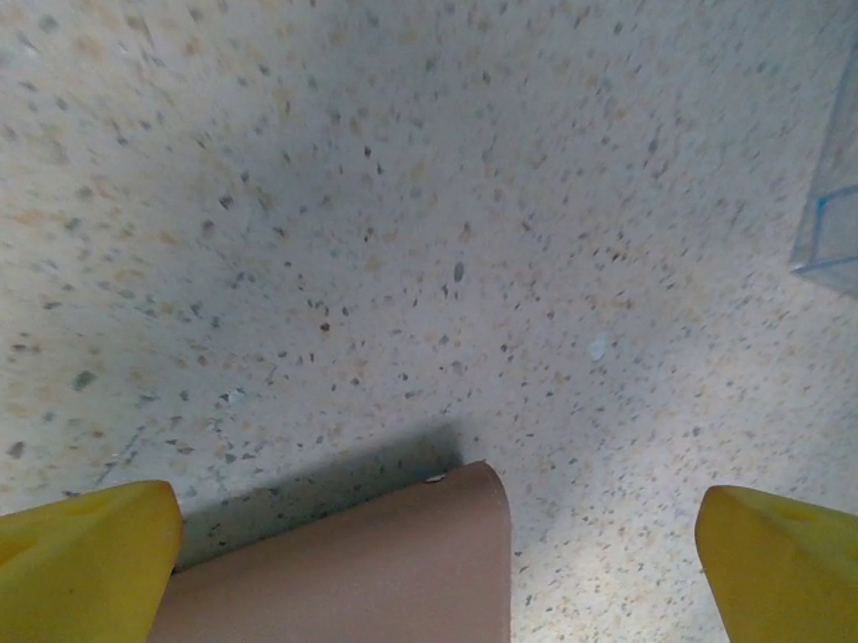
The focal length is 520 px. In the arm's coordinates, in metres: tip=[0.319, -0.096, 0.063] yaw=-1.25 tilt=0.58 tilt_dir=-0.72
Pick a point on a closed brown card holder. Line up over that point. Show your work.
Closed brown card holder: pixel (362, 569)
Where the gripper would land: (336, 415)
Offset right in the picture ≈ -0.001 m
Offset up in the picture ≈ -0.037 m
Picture right, in the arm's axes = (cos(yaw), sin(yaw)) = (cos(-1.25), sin(-1.25)) = (0.315, -0.949)
Picture up, in the arm's axes = (-sin(yaw), cos(yaw)) = (0.949, 0.315)
Move = offset right * picture right + offset up * picture up = -0.001 * (0.315, -0.949) + (-0.037) * (0.949, 0.315) = (-0.035, -0.011) m
Goal = tip + move = (0.319, -0.096) + (-0.035, -0.011) = (0.284, -0.107) m
Length of the move = sqrt((-0.035)^2 + (-0.011)^2) = 0.037 m
Lined up before moving (within 0.02 m)? 0.037 >= 0.02, so no
